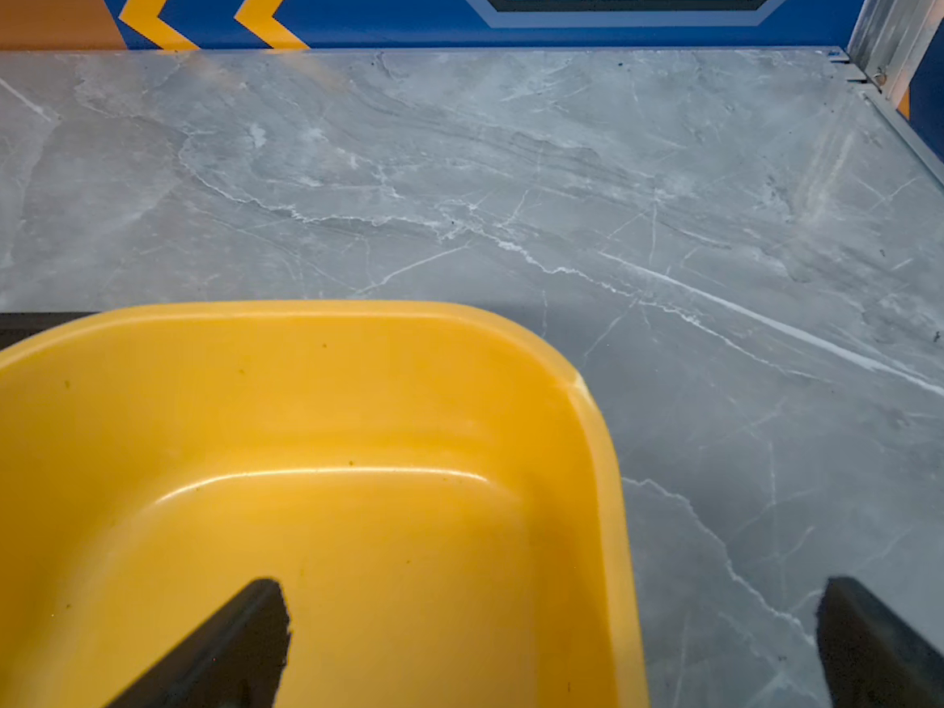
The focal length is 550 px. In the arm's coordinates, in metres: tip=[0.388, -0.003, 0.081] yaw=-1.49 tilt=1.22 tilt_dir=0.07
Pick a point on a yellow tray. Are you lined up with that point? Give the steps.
Yellow tray: pixel (213, 497)
Where the gripper would land if lowered vertically: (538, 686)
Offset right in the image ≈ -0.103 m
Offset up in the image ≈ 0.046 m
Image right, in the arm's axes = (cos(yaw), sin(yaw)) = (cos(-1.49), sin(-1.49)) = (0.081, -0.997)
Image up, in the arm's axes = (-sin(yaw), cos(yaw)) = (0.997, 0.081)
Move = offset right × image right + offset up × image up = -0.103 × (0.081, -0.997) + 0.046 × (0.997, 0.081) = (0.038, 0.106) m
Goal = tip + move = (0.388, -0.003) + (0.038, 0.106) = (0.426, 0.103) m
Length of the move = √(0.038² + 0.106²) = 0.113 m
Lined up (within 0.02 m)? 0.113 ≥ 0.02, so no
